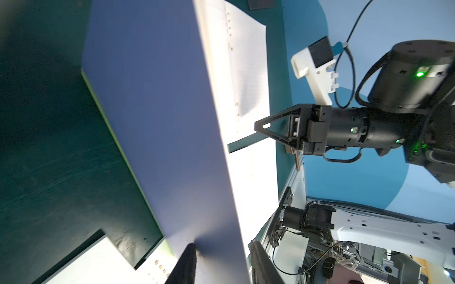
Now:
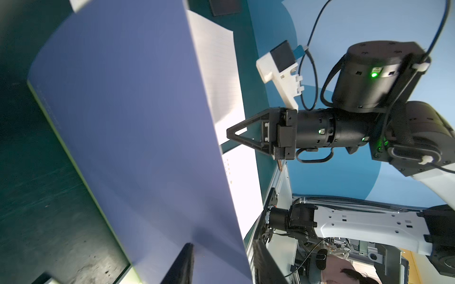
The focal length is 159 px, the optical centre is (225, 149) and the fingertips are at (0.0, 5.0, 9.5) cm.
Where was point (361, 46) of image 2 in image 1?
[407, 45]
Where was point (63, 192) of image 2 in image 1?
[118, 161]
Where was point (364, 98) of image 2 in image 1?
[405, 98]
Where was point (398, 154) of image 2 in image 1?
[436, 158]
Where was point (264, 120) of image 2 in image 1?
[295, 115]
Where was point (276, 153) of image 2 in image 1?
[305, 147]
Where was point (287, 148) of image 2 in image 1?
[317, 144]
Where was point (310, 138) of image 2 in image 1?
[341, 136]
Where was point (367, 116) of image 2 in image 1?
[405, 117]
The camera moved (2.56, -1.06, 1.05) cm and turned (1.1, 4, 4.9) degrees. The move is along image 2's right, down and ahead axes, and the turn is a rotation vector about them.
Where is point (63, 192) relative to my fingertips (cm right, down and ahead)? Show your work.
Match in image 1: (118, 161)
Lens distortion: small
Corrected for the turn = (118, 161) rotated by (-1.1, -4, -4.9) degrees = (102, 175)
Shift in x = 102 − 63 = 39 px
Pixels from centre = 102 − 225 = -123 px
Depth = (focal length × move right − pixels from centre × move ahead) / shift = (159 × 2.56 − (-123) × 1.05) / 39 = (407.04 − (-129.15)) / 39 = 536.19 / 39 = 13.7 cm
Right of the camera ≈ -14.0 cm
Down from the camera ≈ 3.4 cm
Offset = (right, down, depth) − fingertips = (-14.0, 3.4, 13.7) − (0.0, 5.0, 9.5) = (-14.0, -1.6, 4.2) cm
Between the fingers? no
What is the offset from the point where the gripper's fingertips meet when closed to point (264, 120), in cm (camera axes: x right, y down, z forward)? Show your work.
Match in image 1: (295, 115)
Lens distortion: small
Corrected for the turn = (295, 115) rotated by (-1.1, -4, -4.9) degrees = (279, 114)
Shift in x = 279 − 264 = 15 px
Pixels from centre = 279 − 225 = 54 px
Depth = (focal length × move right − pixels from centre × move ahead) / shift = (159 × 2.56 − 54 × 1.05) / 15 = (407.04 − 56.7) / 15 = 350.34 / 15 = 23.4 cm
Right of the camera ≈ 5.8 cm
Down from the camera ≈ -3.9 cm
Offset = (right, down, depth) − fingertips = (5.8, -3.9, 23.4) − (0.0, 5.0, 9.5) = (5.8, -8.9, 13.9) cm
Between the fingers? no
